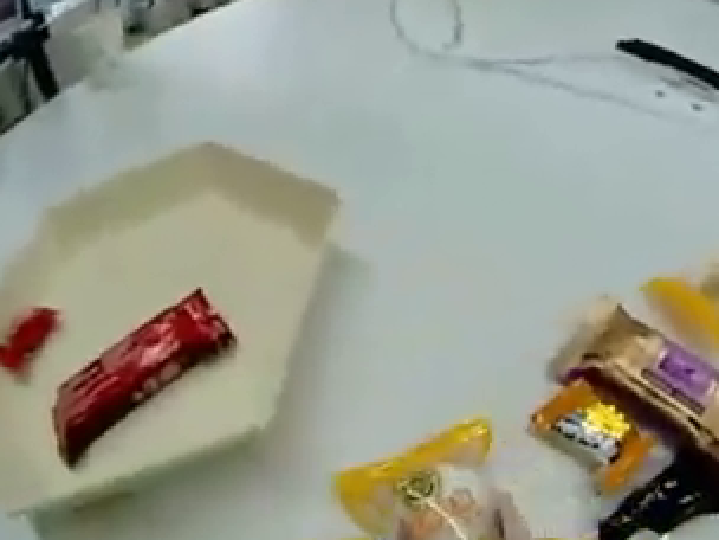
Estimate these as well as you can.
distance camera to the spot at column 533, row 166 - 11in.
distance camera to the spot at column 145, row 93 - 19in.
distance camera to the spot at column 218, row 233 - 10in.
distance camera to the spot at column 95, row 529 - 6in.
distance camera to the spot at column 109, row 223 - 11in.
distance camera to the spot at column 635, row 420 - 6in.
